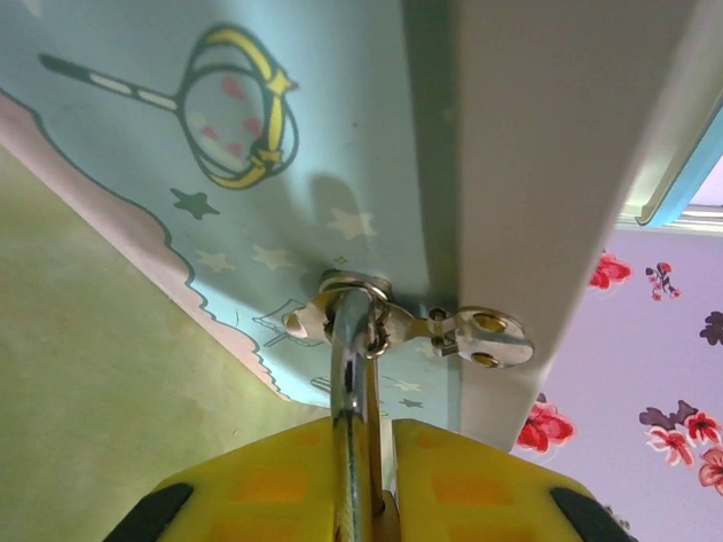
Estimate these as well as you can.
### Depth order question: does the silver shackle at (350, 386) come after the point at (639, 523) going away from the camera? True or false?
false

